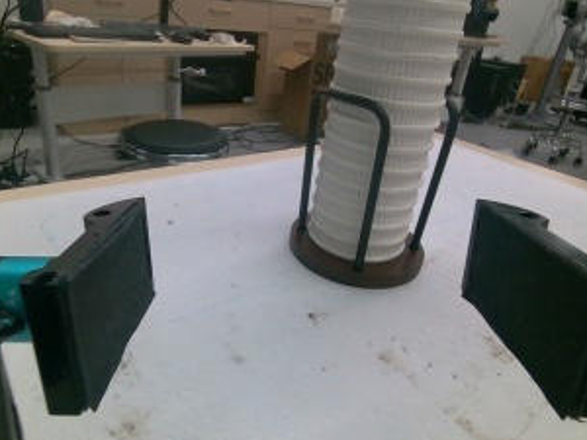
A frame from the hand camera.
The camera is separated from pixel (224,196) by 0.417 m.
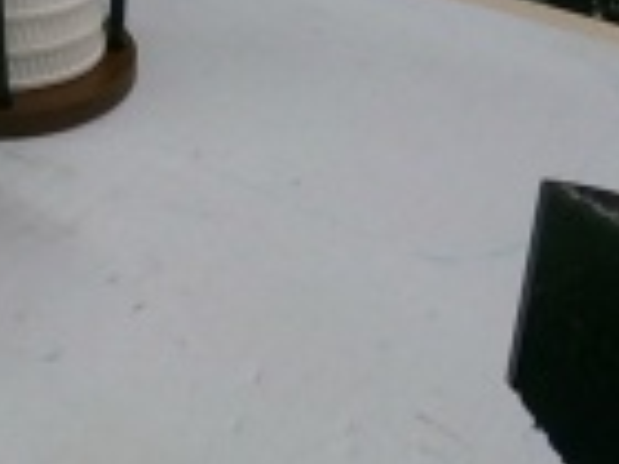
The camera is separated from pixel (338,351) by 0.274 m.
